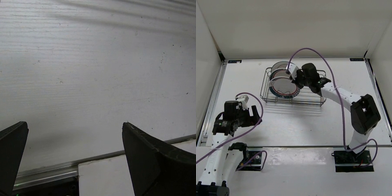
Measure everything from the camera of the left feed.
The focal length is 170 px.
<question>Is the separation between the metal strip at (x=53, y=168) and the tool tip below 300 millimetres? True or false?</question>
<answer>True</answer>
